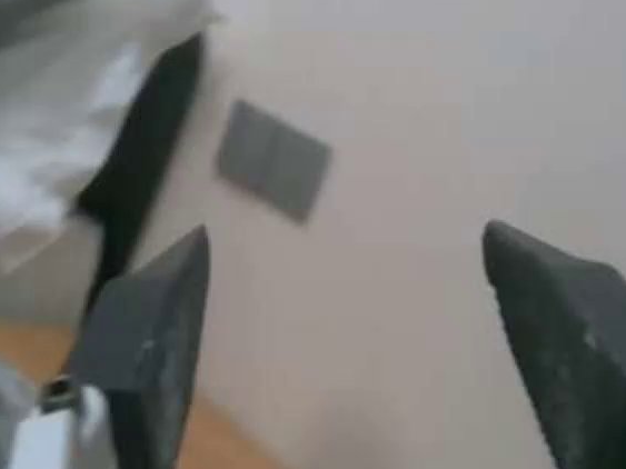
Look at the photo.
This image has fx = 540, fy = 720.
the point at x=410, y=332 camera range: 683 mm
depth reading for the point at x=486, y=120: 676 mm
farther from viewpoint the point at x=249, y=195 vs the point at x=543, y=51: The point at x=249, y=195
true distance the point at x=27, y=287 to the point at x=330, y=77: 459 mm
real distance the point at x=391, y=248 to the point at x=410, y=332: 85 mm
camera-to-point at x=330, y=77 distance: 754 mm
